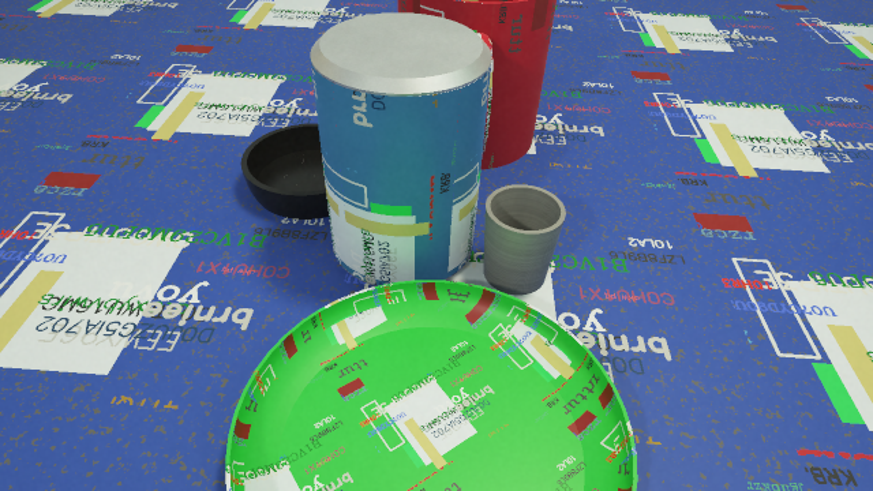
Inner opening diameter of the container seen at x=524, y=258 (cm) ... 3.2
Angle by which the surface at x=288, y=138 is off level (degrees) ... 83
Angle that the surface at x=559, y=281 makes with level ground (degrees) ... 0
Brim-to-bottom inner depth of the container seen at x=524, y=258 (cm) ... 3.6
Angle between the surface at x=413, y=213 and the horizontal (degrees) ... 90
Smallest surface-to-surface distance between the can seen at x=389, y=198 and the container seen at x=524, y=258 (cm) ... 0.5
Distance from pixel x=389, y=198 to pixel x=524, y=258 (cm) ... 6.9
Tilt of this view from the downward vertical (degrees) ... 48
